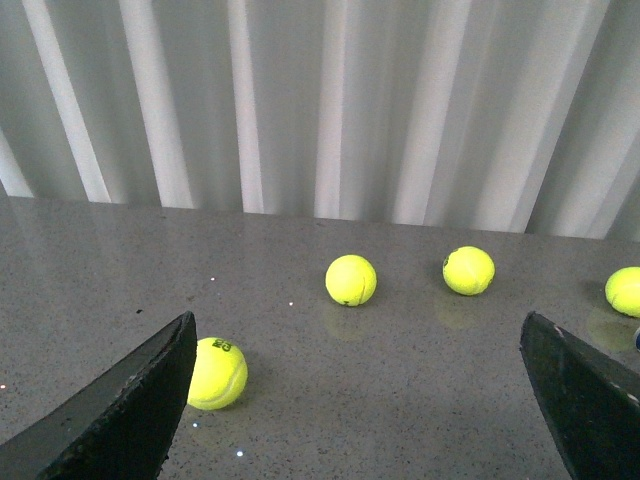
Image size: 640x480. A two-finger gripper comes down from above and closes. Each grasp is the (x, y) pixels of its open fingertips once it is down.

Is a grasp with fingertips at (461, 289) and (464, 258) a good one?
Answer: Yes

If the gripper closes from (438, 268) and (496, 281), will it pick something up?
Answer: Yes

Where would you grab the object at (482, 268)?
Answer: [[439, 270], [496, 274]]

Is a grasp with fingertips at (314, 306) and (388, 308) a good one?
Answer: No

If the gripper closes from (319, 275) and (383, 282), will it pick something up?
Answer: Yes

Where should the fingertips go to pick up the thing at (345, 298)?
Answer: [[321, 280], [381, 287]]

